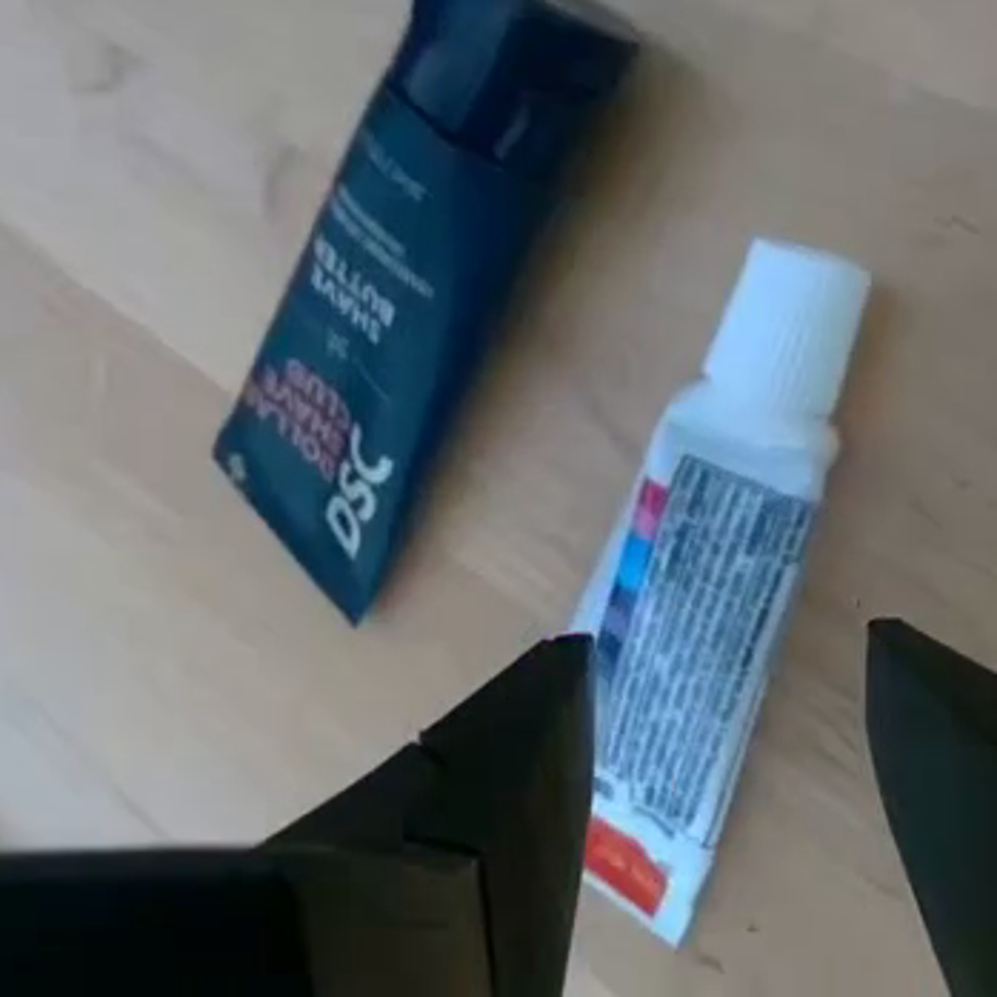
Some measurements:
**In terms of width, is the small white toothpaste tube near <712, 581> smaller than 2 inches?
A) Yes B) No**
A

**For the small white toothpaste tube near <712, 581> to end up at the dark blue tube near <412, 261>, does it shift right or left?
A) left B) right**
A

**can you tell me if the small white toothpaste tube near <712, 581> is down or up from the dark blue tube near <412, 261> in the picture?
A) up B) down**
B

